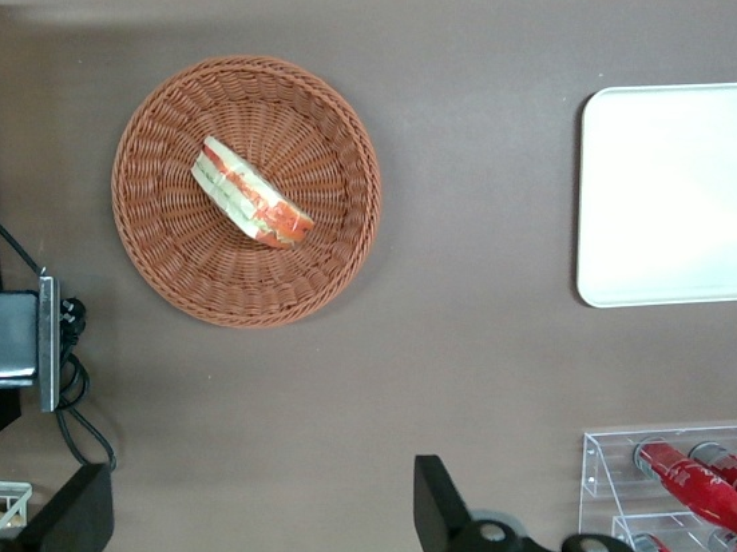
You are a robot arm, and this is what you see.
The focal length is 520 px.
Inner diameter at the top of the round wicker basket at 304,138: 10.9 inches
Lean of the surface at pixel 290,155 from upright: 89 deg
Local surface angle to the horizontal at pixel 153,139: 53 deg
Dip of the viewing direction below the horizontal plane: 81 deg
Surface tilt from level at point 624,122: 1 deg
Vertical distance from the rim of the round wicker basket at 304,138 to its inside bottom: 1.7 inches
